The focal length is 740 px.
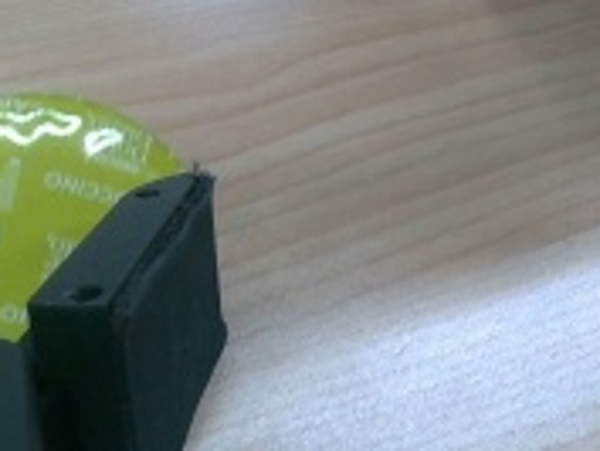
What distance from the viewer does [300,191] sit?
6.78 inches

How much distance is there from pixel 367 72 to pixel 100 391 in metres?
0.139

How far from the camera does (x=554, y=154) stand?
0.598 ft

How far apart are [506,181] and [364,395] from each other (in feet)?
0.218

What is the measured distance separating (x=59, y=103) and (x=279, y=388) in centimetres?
6.5

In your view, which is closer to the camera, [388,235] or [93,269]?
[93,269]

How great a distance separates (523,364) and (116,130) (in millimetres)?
91

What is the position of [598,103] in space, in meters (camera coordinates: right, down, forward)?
(0.082, -0.033, 0.194)

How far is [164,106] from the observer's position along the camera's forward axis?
18.6 centimetres

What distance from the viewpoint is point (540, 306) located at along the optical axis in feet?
0.513

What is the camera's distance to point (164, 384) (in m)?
0.084

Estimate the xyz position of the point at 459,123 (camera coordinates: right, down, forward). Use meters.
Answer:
(0.041, -0.026, 0.187)

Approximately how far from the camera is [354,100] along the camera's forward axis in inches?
7.49

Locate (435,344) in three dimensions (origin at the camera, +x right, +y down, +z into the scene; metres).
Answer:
(0.028, 0.025, 0.151)

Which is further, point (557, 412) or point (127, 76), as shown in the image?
point (127, 76)

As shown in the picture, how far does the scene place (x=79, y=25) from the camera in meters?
0.201

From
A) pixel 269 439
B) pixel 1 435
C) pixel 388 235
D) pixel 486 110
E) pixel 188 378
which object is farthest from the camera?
pixel 486 110

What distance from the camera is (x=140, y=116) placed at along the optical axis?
0.602ft

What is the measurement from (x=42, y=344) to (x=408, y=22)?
16.1 cm

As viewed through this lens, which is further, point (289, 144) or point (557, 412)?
point (289, 144)

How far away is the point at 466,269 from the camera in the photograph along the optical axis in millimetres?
161

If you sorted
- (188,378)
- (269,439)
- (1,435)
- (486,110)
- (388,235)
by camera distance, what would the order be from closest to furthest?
(1,435) → (188,378) → (269,439) → (388,235) → (486,110)
